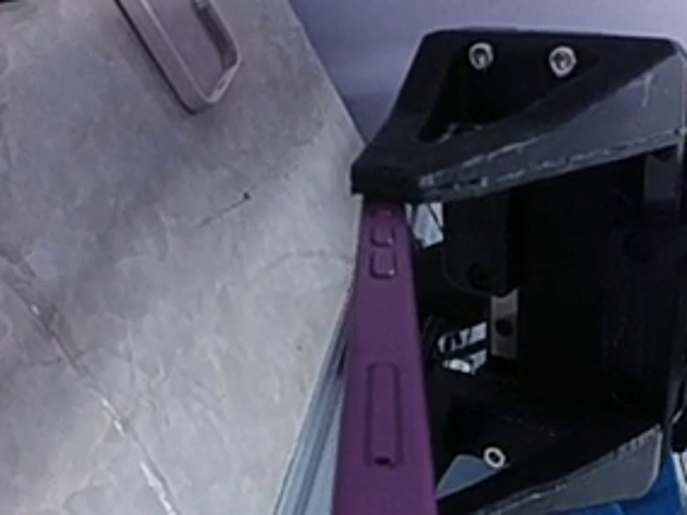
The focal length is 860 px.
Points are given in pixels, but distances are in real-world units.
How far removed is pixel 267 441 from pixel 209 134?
161 mm

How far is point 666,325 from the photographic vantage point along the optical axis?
20.3 centimetres

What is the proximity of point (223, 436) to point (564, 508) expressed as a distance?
18.7cm

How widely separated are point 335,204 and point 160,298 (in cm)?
23.8

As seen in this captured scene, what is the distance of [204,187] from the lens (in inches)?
16.15

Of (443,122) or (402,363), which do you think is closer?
(402,363)

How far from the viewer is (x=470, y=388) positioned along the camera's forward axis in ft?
0.747

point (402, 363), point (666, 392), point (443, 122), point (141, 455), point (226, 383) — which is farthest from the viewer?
point (226, 383)

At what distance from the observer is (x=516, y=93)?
0.187 metres

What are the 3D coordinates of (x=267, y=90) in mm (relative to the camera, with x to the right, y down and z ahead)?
(-48, -104, 528)

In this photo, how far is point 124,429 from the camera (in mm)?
289

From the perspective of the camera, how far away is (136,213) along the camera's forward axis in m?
0.347

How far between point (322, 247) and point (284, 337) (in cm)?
10.4

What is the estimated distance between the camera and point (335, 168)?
0.589 meters

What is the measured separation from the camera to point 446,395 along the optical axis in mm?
225

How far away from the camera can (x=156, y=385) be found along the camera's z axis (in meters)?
0.315

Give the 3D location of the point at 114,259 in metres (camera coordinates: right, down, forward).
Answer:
(-0.088, 0.001, 0.323)

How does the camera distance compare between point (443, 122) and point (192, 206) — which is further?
point (192, 206)

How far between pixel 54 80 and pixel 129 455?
0.494ft

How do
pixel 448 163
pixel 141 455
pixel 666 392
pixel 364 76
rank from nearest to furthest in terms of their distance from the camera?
pixel 448 163, pixel 666 392, pixel 141 455, pixel 364 76

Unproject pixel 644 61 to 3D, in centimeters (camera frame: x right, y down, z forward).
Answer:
(6.2, -4.1, 16.7)

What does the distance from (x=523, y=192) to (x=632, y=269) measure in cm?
3.5

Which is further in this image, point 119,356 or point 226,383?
point 226,383
